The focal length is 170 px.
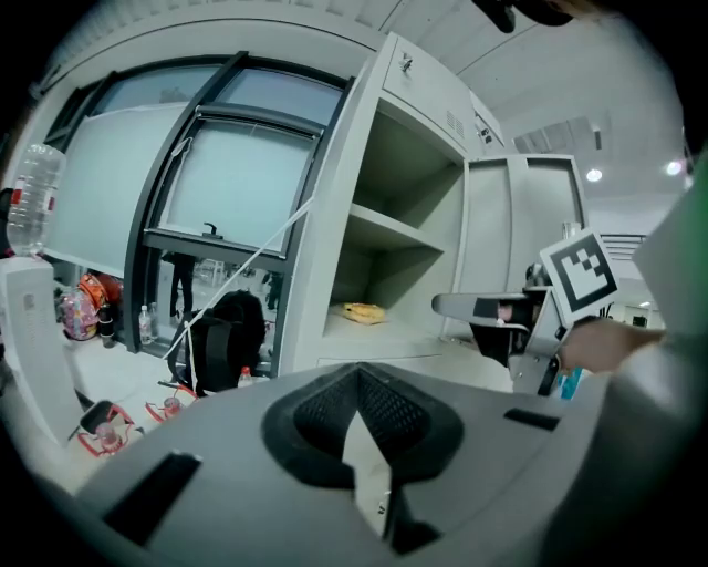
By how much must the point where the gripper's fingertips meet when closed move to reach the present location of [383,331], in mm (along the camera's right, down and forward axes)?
(45, 38, 191)

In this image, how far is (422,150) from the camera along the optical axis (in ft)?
1.049

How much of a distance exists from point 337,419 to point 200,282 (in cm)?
103.8

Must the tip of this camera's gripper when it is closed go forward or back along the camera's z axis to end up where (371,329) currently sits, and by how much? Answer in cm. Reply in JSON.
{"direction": "forward", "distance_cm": 19.3}

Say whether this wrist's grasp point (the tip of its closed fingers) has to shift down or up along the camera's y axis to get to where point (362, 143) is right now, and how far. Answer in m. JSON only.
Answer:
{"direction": "up", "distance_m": 0.259}

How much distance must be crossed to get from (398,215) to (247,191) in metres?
0.803

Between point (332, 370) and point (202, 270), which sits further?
point (202, 270)

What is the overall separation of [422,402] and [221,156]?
1257 millimetres

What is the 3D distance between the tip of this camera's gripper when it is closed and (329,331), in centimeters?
13.7

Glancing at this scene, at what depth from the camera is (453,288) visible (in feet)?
1.010

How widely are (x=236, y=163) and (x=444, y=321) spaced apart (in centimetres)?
120.0

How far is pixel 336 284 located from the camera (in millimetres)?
637

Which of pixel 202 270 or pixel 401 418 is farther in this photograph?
pixel 202 270

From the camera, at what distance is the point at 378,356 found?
24.1cm

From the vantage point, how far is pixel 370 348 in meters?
0.235

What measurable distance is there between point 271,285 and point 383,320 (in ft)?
2.342

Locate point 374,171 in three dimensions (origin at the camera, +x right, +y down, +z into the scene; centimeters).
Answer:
(6.2, -35.8, 47.5)

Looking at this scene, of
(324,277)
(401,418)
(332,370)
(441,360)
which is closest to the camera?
(401,418)

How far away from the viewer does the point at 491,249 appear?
266mm

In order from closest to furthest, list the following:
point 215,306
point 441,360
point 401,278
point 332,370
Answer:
1. point 332,370
2. point 441,360
3. point 401,278
4. point 215,306

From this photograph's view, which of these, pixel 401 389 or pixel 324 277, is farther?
pixel 324 277

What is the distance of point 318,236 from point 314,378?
166 millimetres

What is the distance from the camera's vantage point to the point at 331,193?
0.642 feet

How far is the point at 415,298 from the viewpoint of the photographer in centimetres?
42.4

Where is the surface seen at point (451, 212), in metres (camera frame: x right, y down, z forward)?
(0.236, -0.172, 0.355)

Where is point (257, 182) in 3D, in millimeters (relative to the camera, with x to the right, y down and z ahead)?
(-535, -552, 756)

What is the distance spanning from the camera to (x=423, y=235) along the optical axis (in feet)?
1.086
